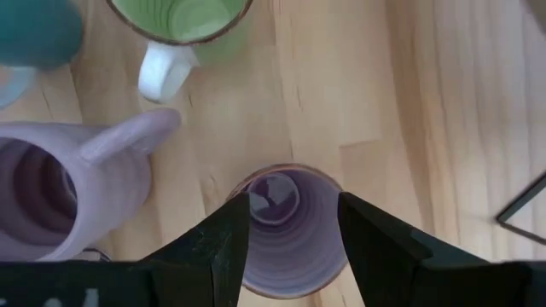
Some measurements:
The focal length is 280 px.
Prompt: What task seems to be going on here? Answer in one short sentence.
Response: The gripper seems to be handling or reaching for a cup among several mugs.

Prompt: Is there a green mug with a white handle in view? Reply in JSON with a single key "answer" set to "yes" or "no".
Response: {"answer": "yes"}

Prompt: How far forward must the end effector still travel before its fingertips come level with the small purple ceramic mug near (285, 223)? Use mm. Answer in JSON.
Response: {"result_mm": 124}

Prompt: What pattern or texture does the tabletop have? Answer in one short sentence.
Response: It has a light wood grain with visible joints between planks.

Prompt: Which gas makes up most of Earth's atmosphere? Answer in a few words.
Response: Nitrogen gas

